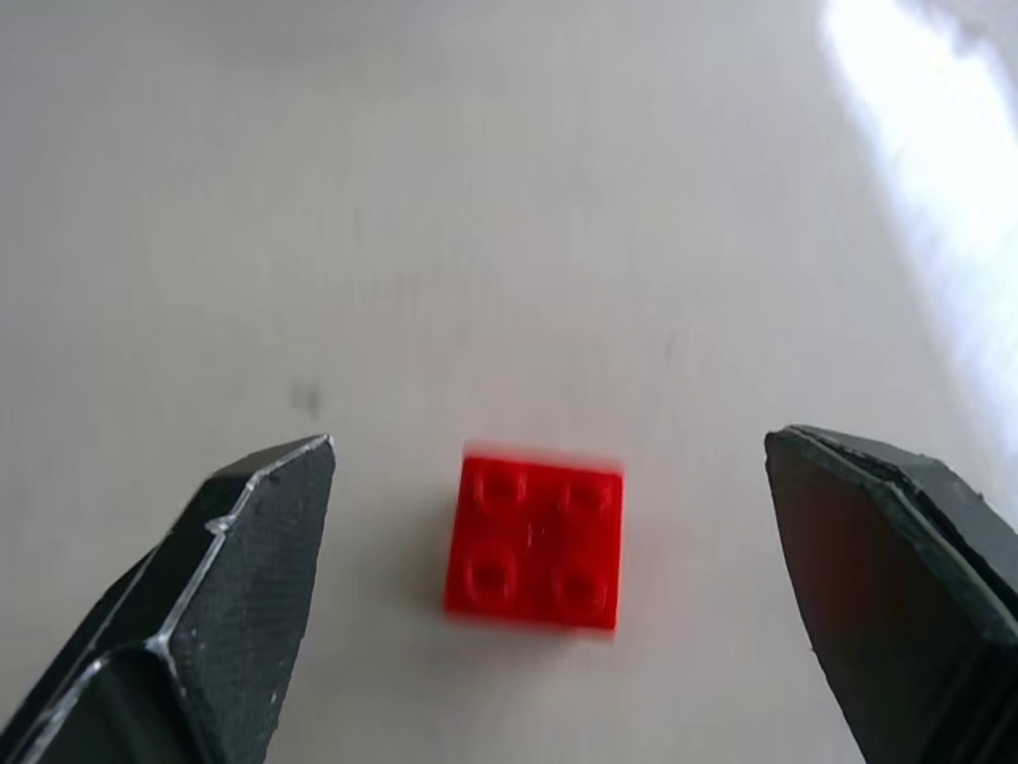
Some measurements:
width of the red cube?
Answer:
~1.2 inches
